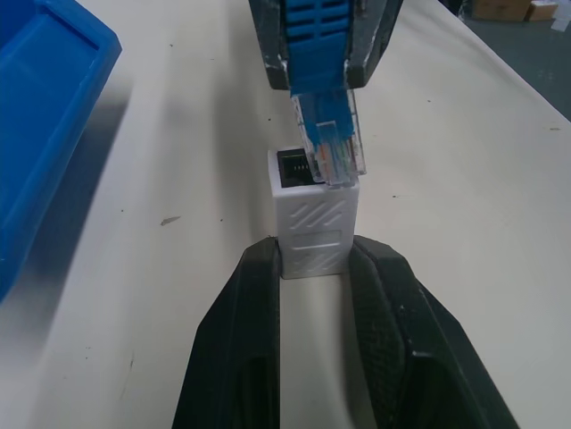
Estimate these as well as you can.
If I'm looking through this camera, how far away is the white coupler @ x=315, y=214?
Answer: 8.5 centimetres
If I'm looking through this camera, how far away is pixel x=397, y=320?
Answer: 6.3 centimetres
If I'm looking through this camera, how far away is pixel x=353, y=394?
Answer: 8.2 centimetres
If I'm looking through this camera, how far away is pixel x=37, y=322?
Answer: 9.8 centimetres
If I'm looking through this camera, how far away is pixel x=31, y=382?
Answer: 8.8 centimetres
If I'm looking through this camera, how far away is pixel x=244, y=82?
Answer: 17.6 centimetres
